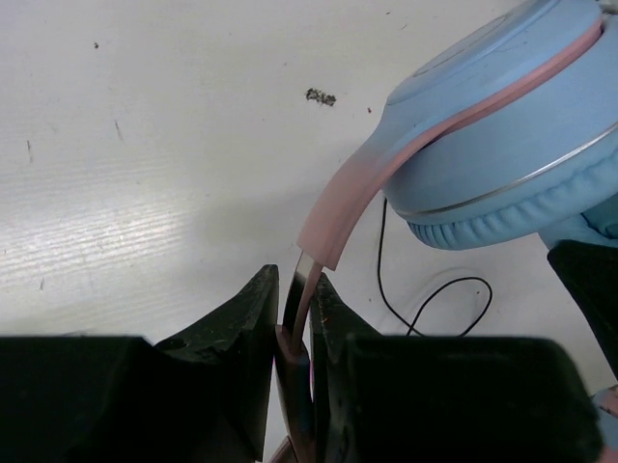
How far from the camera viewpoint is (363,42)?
359mm

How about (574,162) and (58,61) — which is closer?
(574,162)

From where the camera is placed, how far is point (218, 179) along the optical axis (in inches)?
12.73

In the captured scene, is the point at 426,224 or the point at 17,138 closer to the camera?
the point at 426,224

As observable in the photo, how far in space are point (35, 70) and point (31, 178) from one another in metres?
0.08

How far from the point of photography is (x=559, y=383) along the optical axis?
0.106 ft

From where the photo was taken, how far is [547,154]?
3.44 inches

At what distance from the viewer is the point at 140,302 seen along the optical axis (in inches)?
12.08

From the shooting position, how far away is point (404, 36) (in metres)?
0.37

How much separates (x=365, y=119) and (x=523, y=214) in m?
0.28

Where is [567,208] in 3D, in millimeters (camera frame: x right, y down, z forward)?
(63, -6, 92)

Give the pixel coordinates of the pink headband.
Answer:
[338,206]

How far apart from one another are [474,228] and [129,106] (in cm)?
29.3

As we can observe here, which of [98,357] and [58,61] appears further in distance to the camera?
[58,61]

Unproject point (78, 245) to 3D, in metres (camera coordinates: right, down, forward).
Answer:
(-0.180, 0.008, 0.294)

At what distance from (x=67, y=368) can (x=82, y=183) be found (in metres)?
0.31

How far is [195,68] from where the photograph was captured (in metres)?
0.32

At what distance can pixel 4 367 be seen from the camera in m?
0.03
